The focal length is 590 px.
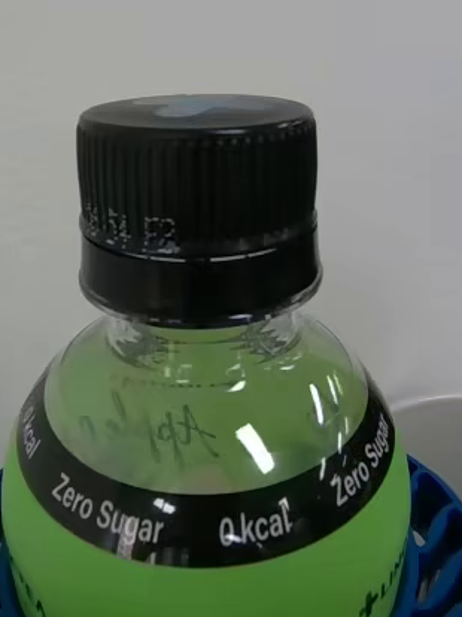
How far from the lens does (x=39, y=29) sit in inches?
6.87

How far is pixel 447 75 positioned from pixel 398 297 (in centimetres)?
13.5

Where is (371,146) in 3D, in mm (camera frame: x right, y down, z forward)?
(74, -85, 304)

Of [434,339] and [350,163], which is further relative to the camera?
[434,339]

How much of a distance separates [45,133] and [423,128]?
0.231m

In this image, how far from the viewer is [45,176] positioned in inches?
7.53

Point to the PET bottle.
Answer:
(207, 549)

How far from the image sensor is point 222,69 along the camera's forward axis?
22.3 centimetres

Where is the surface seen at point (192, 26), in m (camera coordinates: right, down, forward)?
(-0.014, -0.104, 0.207)

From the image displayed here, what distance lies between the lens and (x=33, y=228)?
0.194 m

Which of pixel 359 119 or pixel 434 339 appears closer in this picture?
pixel 359 119

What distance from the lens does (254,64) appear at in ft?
0.762

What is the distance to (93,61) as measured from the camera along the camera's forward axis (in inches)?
7.39

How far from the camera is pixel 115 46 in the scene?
0.191 m

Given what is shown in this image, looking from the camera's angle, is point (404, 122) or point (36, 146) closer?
point (36, 146)

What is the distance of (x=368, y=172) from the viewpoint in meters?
0.308

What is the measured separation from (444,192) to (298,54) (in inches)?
6.56

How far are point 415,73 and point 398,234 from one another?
0.300ft
